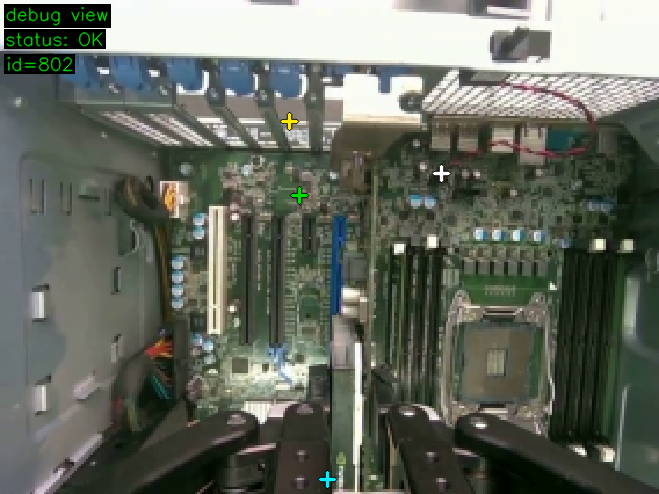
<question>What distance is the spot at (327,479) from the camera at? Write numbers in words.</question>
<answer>Eight centimetres</answer>
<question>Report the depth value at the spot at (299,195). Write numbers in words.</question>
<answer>Twenty-eight centimetres</answer>
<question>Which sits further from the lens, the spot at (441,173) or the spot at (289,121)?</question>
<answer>The spot at (441,173)</answer>
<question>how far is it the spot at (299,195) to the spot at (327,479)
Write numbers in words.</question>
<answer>Twenty-two centimetres</answer>
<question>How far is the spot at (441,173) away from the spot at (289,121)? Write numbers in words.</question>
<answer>Eleven centimetres</answer>
